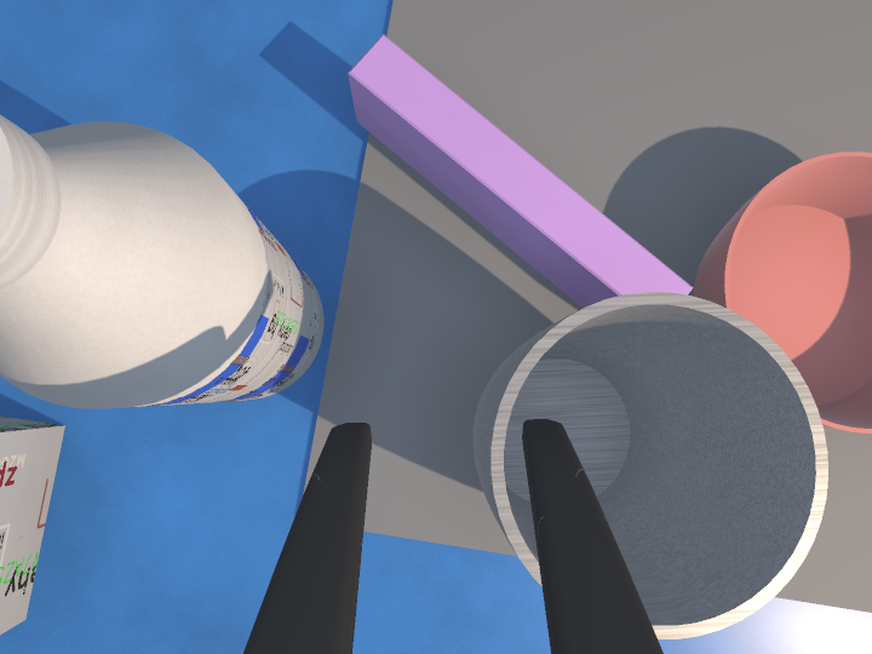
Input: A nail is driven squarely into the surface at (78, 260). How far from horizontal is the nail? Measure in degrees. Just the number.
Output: 27
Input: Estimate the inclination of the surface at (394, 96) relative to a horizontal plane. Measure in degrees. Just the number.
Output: 0
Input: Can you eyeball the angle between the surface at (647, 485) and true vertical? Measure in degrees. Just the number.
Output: 7
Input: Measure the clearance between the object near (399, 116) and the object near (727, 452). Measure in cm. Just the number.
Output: 1
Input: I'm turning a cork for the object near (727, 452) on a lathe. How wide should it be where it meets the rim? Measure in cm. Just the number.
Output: 8
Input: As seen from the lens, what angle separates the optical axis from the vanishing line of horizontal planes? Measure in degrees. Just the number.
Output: 84
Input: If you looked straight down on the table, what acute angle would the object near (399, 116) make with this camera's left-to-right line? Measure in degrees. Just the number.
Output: 40
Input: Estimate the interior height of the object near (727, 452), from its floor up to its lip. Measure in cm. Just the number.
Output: 12
